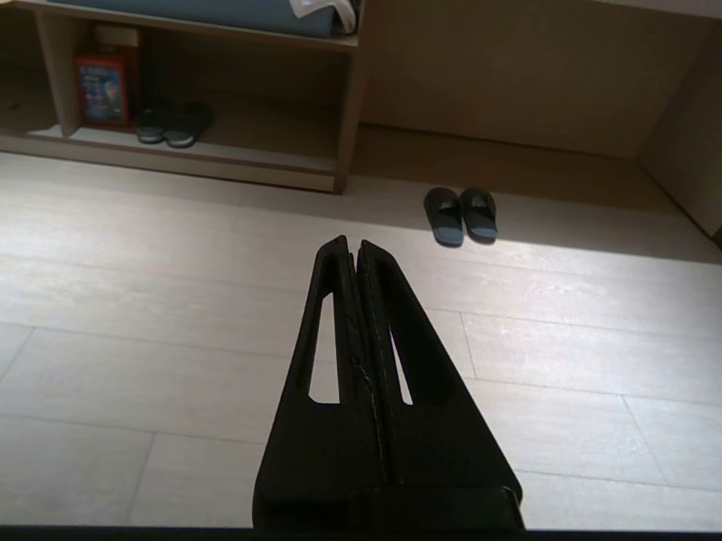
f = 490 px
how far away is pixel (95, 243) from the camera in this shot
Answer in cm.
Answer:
About 112.0 centimetres
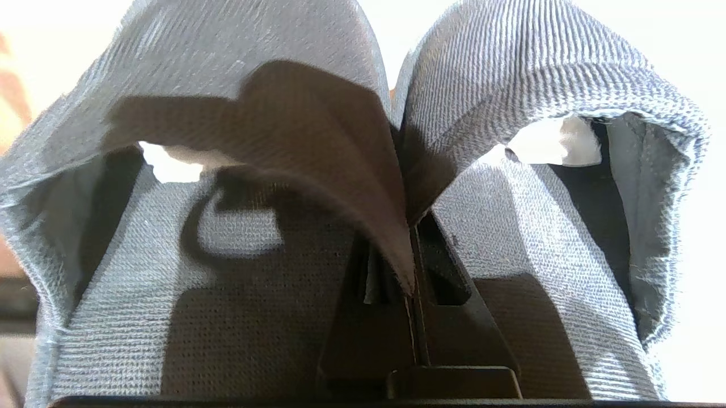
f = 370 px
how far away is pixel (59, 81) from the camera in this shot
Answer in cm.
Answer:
About 43.4 centimetres
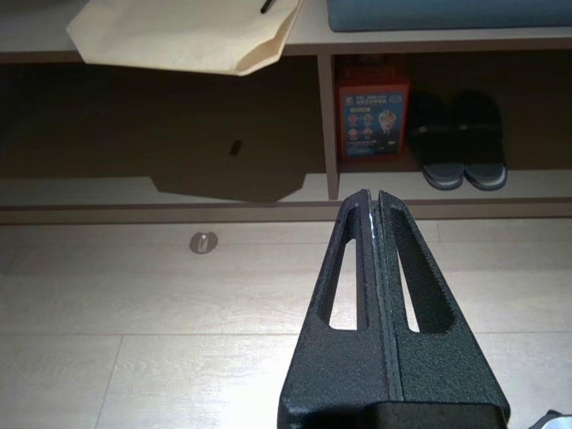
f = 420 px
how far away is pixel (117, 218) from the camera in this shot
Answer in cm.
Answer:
About 95.8 centimetres
